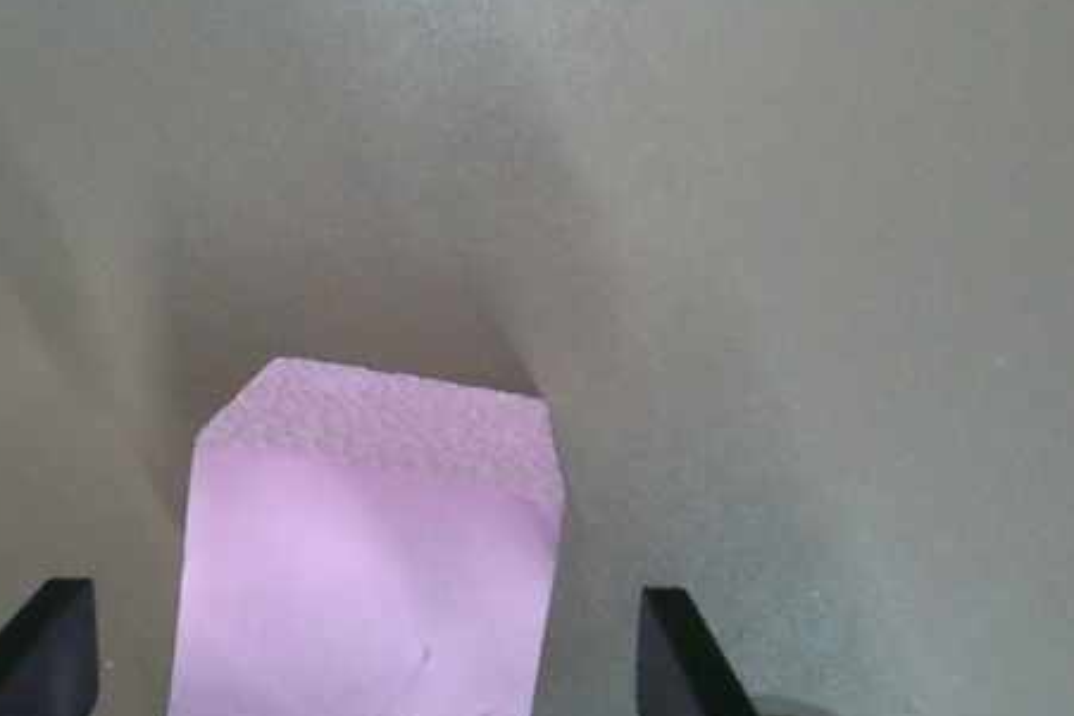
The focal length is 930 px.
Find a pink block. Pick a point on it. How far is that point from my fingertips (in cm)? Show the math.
Where the fingertips would meet: pixel (368, 634), depth ≈ 16.4 cm
Pink block: pixel (375, 514), depth ≈ 14.6 cm
Ahead = object depth - fingertip depth = 14.6 - 16.4 = -1.8 cm
Right of the fingertips ≈ 0.2 cm
Down from the fingertips ≈ -2.6 cm
Straight-line distance = √(ahead² + right² + down²) = √((-1.8)² + 0.2² + (-2.6)²) = 3.2 cm
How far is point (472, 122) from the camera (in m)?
0.196
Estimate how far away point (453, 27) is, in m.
0.193
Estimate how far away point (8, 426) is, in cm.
21.2
